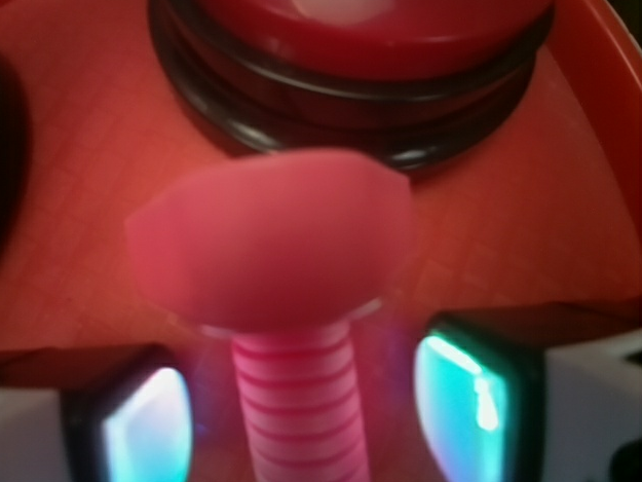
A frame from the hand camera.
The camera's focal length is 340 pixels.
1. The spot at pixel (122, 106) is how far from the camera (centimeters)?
roughly 7.6cm
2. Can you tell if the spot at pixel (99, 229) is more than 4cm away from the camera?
yes
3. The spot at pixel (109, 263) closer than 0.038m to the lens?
no
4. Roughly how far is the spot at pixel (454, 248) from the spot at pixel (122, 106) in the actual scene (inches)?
roughly 3.4in
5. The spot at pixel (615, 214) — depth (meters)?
roughly 0.090m
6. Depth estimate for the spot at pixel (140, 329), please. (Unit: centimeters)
roughly 6.8cm
